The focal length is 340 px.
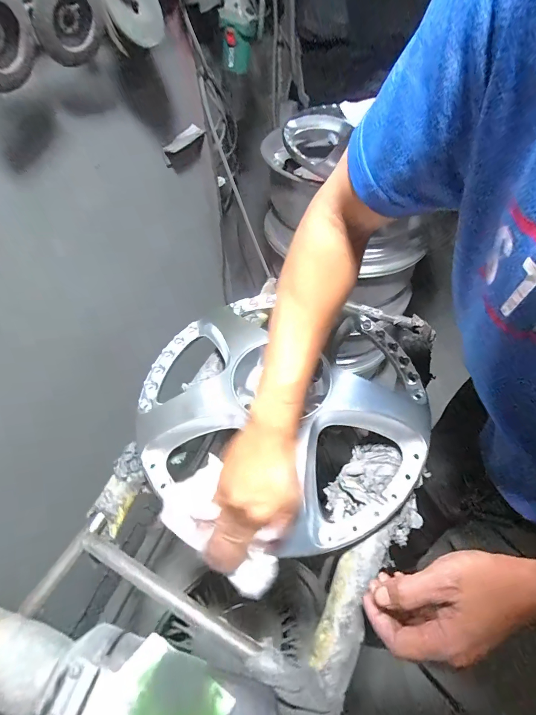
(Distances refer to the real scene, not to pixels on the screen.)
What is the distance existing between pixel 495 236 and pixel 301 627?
806 mm

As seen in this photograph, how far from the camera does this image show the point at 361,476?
1.470ft

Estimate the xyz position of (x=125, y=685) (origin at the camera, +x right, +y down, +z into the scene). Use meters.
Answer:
(-0.115, 0.265, 0.289)

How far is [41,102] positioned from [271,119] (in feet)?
2.483

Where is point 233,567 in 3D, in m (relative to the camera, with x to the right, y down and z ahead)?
(-0.037, 0.227, 0.378)

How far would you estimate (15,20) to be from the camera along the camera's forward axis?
33.9cm

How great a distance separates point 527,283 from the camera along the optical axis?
20.5cm

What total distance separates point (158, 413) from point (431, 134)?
437 millimetres

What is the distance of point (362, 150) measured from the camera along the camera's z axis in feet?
0.860

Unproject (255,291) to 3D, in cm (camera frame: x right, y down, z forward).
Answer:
(-4.3, -23.0, 115.4)

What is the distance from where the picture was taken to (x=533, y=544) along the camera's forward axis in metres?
0.394

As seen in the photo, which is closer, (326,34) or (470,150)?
(470,150)

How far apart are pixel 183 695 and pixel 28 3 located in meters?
0.671

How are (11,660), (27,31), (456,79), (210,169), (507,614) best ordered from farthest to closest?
(210,169), (27,31), (11,660), (507,614), (456,79)

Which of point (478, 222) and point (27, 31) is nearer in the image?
point (478, 222)

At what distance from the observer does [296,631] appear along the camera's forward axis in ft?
2.318

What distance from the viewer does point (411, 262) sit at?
82.7cm

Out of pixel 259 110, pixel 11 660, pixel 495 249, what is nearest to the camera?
pixel 495 249

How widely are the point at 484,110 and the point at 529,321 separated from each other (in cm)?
13.5

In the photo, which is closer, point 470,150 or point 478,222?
point 470,150

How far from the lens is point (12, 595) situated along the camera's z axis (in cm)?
62.3

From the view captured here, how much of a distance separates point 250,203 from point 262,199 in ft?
0.172

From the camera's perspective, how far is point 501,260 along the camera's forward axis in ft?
0.723
